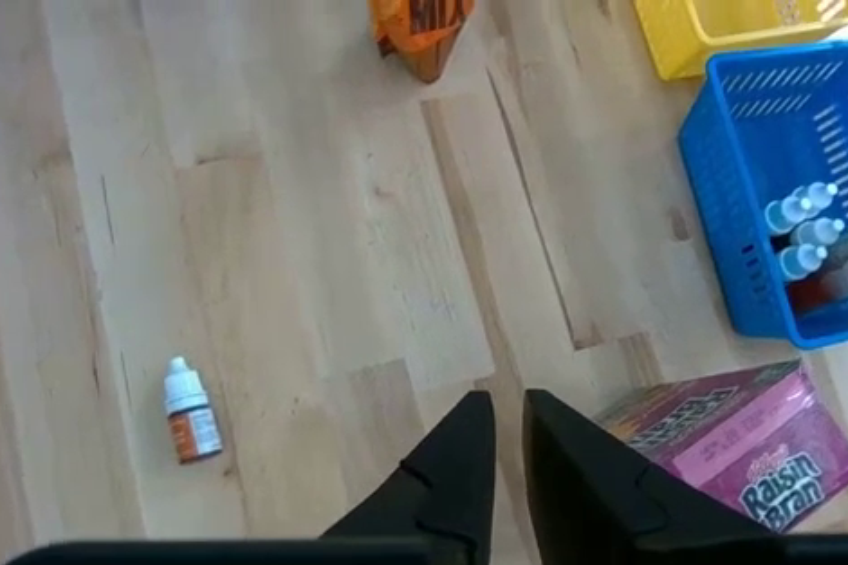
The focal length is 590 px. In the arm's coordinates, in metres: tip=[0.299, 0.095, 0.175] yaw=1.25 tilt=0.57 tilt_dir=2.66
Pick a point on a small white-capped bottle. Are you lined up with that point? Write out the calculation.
Small white-capped bottle: pixel (197, 435)
Going straight down, the gripper lands at: (448, 437)
Offset right in the image ≈ -0.113 m
Offset up in the image ≈ -0.001 m
Image right, in the arm's axes = (cos(yaw), sin(yaw)) = (cos(1.25), sin(1.25)) = (0.315, 0.949)
Image up, in the arm's axes = (-sin(yaw), cos(yaw)) = (-0.949, 0.315)
Move = offset right × image right + offset up × image up = -0.113 × (0.315, 0.949) + (-0.001) × (-0.949, 0.315) = (-0.035, -0.108) m
Goal = tip + move = (0.299, 0.095) + (-0.035, -0.108) = (0.264, -0.013) m
Distance to move = √((-0.035)² + (-0.108)²) = 0.114 m
Lined up (within 0.02 m)? 0.114 ≥ 0.02, so no
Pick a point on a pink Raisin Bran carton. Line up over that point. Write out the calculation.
Pink Raisin Bran carton: pixel (738, 430)
Going straight down, the gripper lands at: (448, 437)
Offset right in the image ≈ 0.083 m
Offset up in the image ≈ 0.000 m
Image right, in the arm's axes = (cos(yaw), sin(yaw)) = (cos(1.25), sin(1.25)) = (0.315, 0.949)
Image up, in the arm's axes = (-sin(yaw), cos(yaw)) = (-0.949, 0.315)
Move = offset right × image right + offset up × image up = 0.083 × (0.315, 0.949) + 0.000 × (-0.949, 0.315) = (0.026, 0.079) m
Goal = tip + move = (0.299, 0.095) + (0.026, 0.079) = (0.325, 0.174) m
Distance to move = √(0.026² + 0.079²) = 0.083 m
Lined up to begin with (within 0.02 m)? 0.083 ≥ 0.02, so no
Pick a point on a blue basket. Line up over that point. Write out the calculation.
Blue basket: pixel (801, 118)
Going straight down, the gripper lands at: (448, 437)
Offset right in the image ≈ 0.213 m
Offset up in the image ≈ 0.190 m
Image right, in the arm's axes = (cos(yaw), sin(yaw)) = (cos(1.25), sin(1.25)) = (0.315, 0.949)
Image up, in the arm's axes = (-sin(yaw), cos(yaw)) = (-0.949, 0.315)
Move = offset right × image right + offset up × image up = 0.213 × (0.315, 0.949) + 0.190 × (-0.949, 0.315) = (-0.113, 0.262) m
Goal = tip + move = (0.299, 0.095) + (-0.113, 0.262) = (0.186, 0.357) m
Distance to move = √((-0.113)² + 0.262²) = 0.285 m
Lined up to begin with (within 0.02 m)? 0.285 ≥ 0.02, so no
